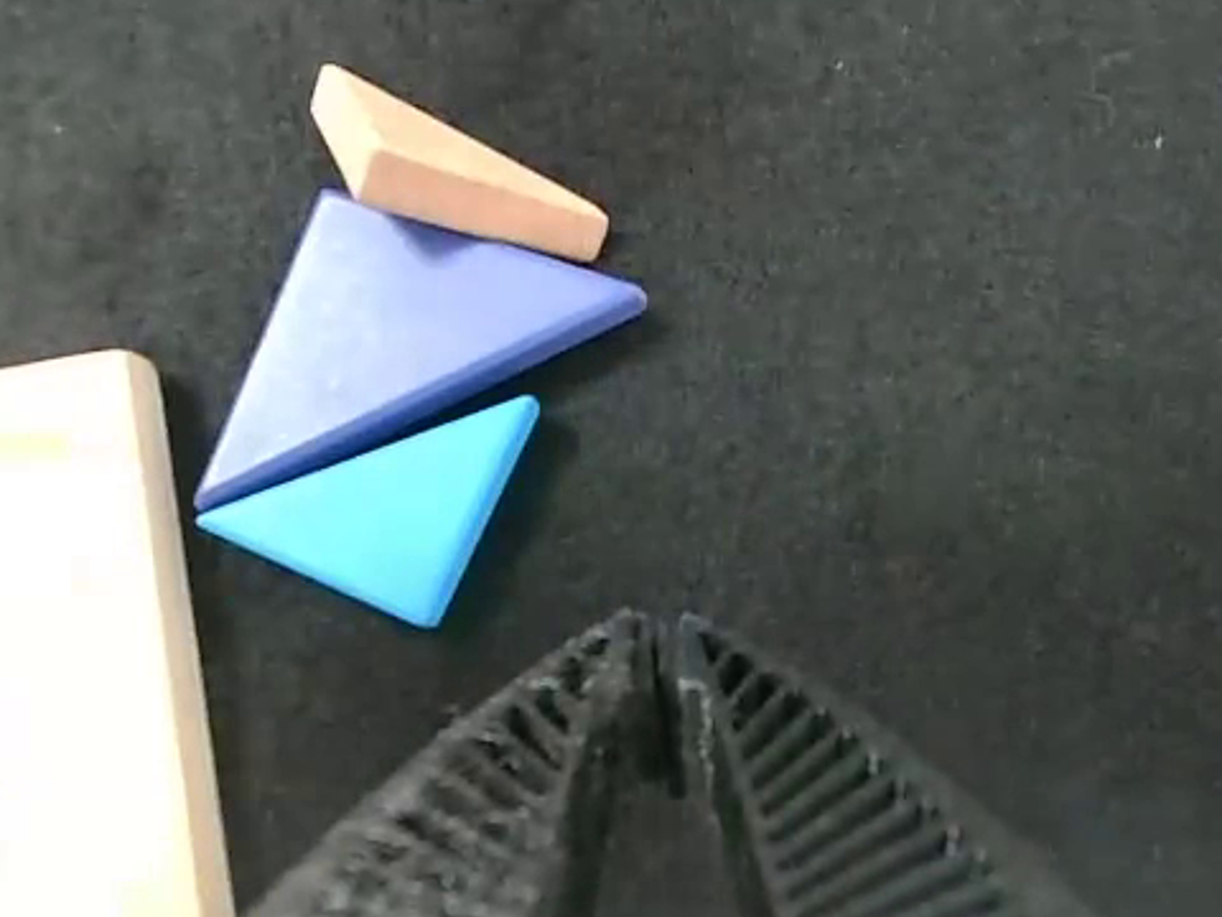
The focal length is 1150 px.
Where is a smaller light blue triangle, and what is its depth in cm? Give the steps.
Location: (383, 526)
Edge pixels: (364, 453), (426, 626)
Apparent span = √((426 - 364)² + (626 - 453)²) = 184 px
Actual span ≈ 2.6 cm
Distance from the camera = focal length × actual span / apparent span = 1150 × 2.6 / 184 = 16.2 cm
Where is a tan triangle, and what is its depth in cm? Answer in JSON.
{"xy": [411, 164], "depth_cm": 15.4}
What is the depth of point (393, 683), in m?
0.164
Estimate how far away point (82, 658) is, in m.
0.162
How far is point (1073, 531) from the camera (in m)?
0.166
